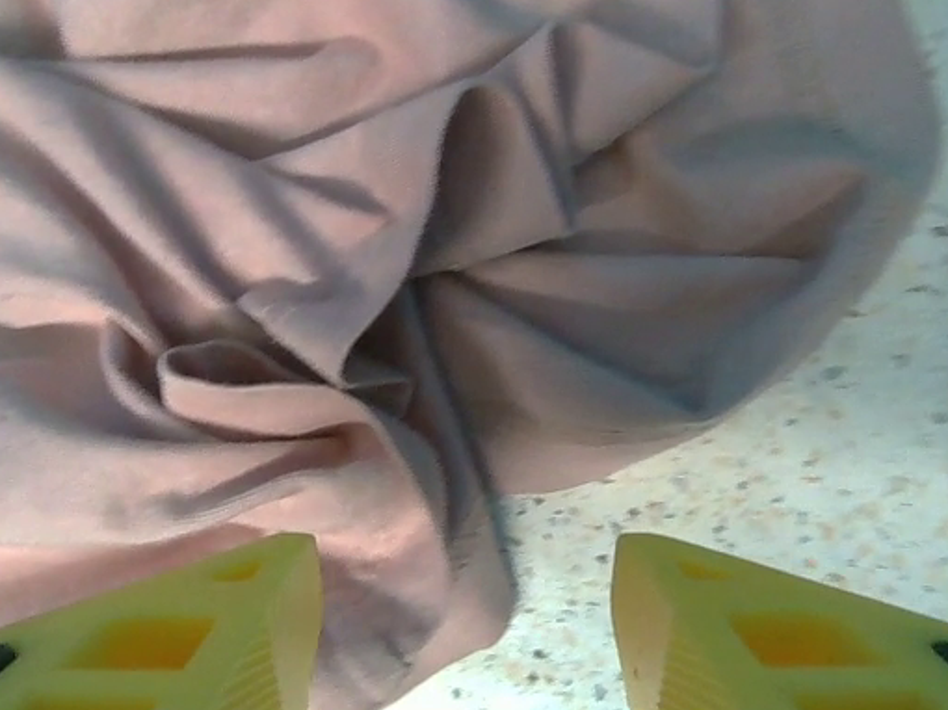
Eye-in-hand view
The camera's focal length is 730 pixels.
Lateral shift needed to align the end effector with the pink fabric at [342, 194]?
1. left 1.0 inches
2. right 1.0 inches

1

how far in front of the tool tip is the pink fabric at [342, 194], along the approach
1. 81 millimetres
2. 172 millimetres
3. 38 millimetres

1

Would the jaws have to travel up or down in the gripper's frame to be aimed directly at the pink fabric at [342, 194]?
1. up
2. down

1

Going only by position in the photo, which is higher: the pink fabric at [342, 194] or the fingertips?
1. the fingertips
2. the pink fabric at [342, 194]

2

